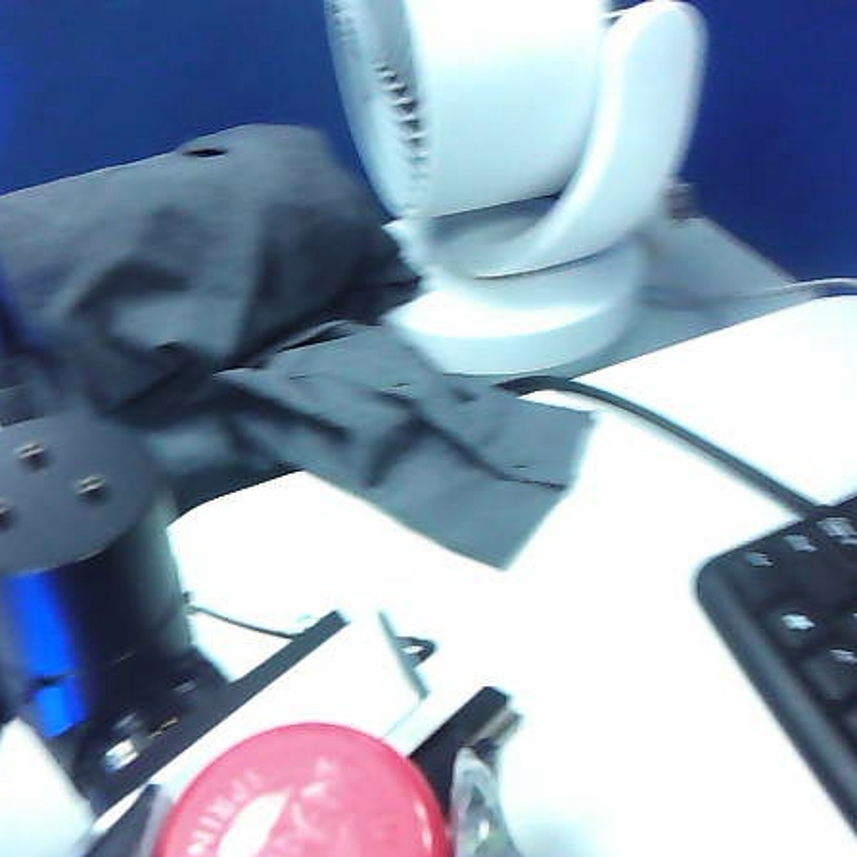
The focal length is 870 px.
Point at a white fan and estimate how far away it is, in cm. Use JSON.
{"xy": [535, 173], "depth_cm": 49.9}
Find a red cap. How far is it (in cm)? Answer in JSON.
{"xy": [301, 815], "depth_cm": 9.2}
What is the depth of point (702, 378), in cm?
48.8
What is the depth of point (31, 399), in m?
0.47
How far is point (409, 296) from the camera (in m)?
0.58
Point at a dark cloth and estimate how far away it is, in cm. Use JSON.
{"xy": [192, 269], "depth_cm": 45.3}
